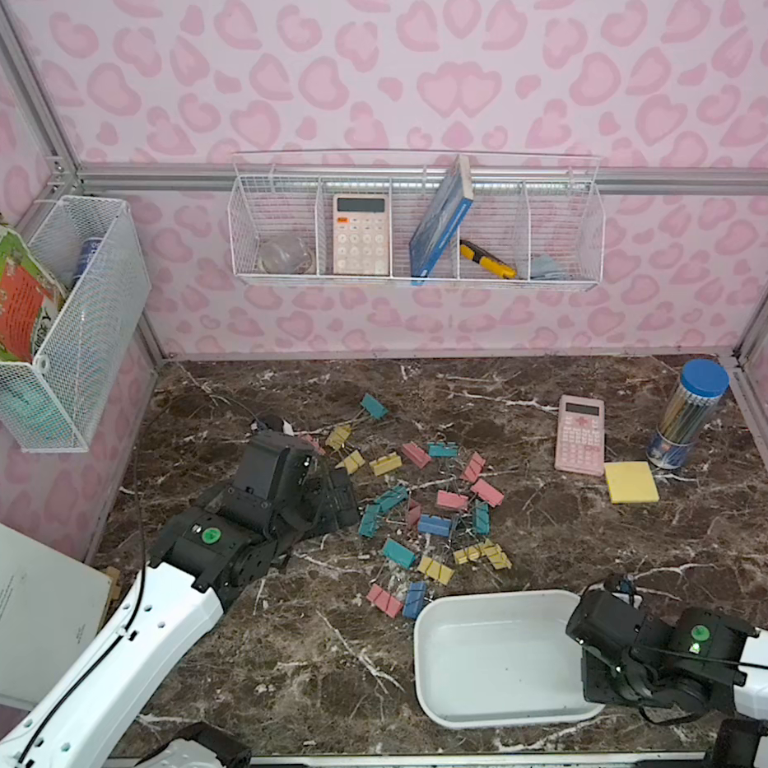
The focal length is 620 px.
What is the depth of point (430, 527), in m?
0.982
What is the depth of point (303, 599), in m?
0.914
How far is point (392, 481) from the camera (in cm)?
104.8
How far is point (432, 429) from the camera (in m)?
1.121
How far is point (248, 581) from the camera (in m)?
0.532
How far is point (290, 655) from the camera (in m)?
0.864
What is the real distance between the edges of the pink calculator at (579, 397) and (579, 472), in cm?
16.3
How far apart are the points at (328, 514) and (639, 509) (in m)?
0.566
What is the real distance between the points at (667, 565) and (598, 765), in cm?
31.1
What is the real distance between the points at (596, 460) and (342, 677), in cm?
53.6
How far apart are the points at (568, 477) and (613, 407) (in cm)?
18.7
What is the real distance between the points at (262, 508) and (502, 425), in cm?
63.8
